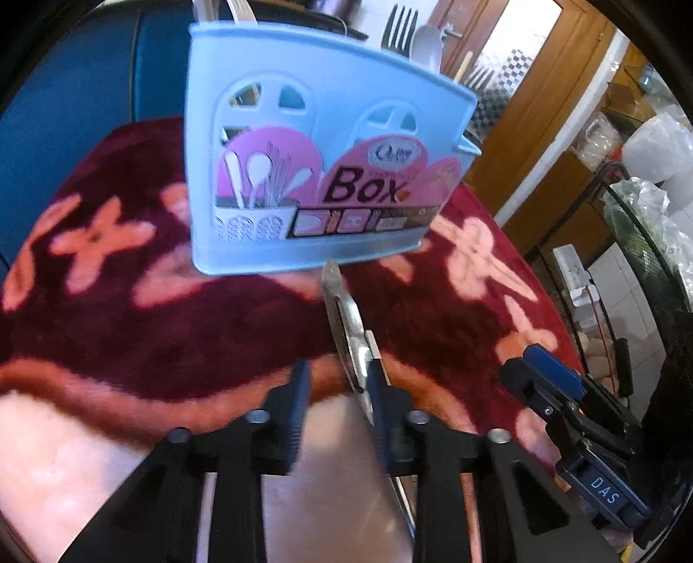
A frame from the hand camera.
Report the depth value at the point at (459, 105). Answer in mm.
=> 105 mm
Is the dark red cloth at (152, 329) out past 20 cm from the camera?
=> no
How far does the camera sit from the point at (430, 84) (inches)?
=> 4 in
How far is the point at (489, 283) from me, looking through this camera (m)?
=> 0.23 m
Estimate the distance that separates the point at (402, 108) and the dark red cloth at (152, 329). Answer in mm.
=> 166 mm
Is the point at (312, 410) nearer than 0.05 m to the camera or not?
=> no
